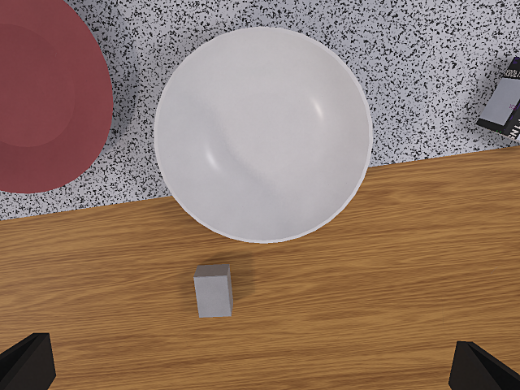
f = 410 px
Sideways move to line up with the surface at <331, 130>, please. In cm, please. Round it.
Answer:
7cm to the right
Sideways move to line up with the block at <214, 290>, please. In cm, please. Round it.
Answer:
5cm to the left
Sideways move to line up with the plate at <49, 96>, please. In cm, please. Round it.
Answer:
19cm to the left
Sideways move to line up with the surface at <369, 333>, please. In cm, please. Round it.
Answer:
12cm to the right
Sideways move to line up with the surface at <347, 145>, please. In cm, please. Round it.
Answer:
8cm to the right
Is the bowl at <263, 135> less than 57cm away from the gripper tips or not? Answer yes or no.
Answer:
yes
